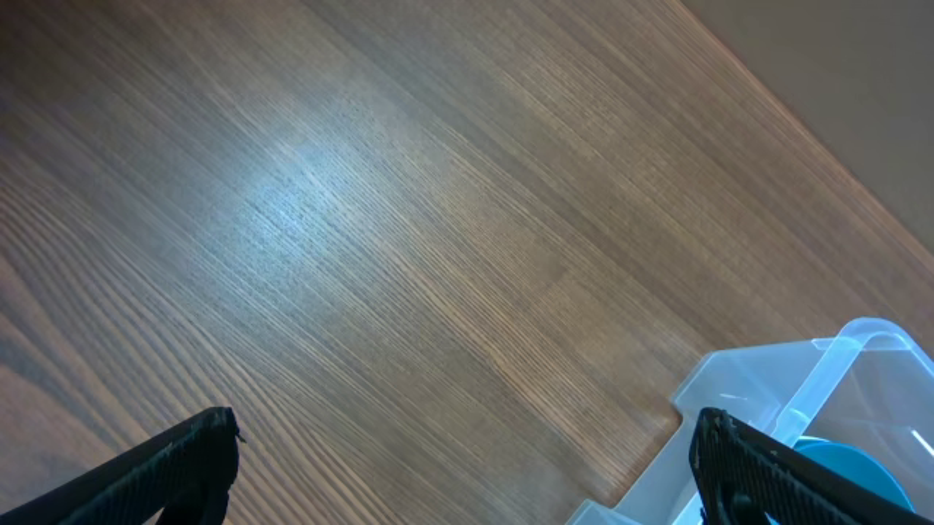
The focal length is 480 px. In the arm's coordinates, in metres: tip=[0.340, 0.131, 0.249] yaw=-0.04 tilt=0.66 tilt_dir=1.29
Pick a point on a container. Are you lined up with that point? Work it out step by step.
Container: pixel (799, 395)
Going straight down, the gripper lands at: (400, 372)
Offset right in the image ≈ 0.209 m
Offset up in the image ≈ -0.008 m
Image right, in the arm's axes = (cos(yaw), sin(yaw)) = (cos(-0.04), sin(-0.04)) = (0.999, -0.040)
Image up, in the arm's axes = (-sin(yaw), cos(yaw)) = (0.040, 0.999)
Move = offset right * image right + offset up * image up = 0.209 * (0.999, -0.040) + (-0.008) * (0.040, 0.999) = (0.208, -0.016) m
Target = tip + move = (0.340, 0.131) + (0.208, -0.016) = (0.548, 0.115) m
Length of the move = sqrt(0.208^2 + (-0.016)^2) = 0.209 m
Lined up (within 0.02 m)? 0.209 >= 0.02, so no
